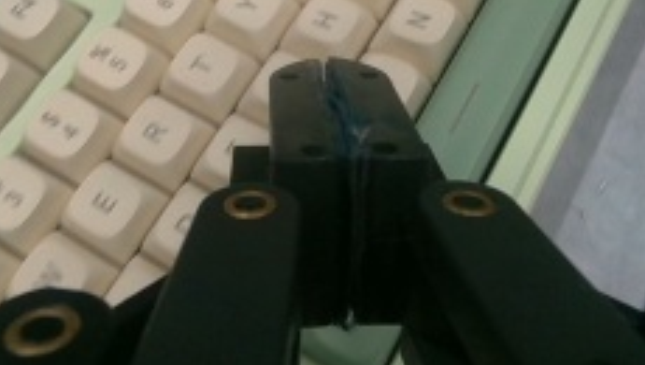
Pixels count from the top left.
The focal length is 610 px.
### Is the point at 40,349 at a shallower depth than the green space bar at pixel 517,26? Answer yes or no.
yes

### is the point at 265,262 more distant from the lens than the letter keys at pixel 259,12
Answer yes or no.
no

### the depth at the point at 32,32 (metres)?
About 0.14 m from the camera.

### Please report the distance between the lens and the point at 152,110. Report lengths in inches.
Maybe 5 in.

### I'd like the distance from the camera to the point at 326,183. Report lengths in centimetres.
Close to 9 cm.

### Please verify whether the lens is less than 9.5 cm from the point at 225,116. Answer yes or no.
no

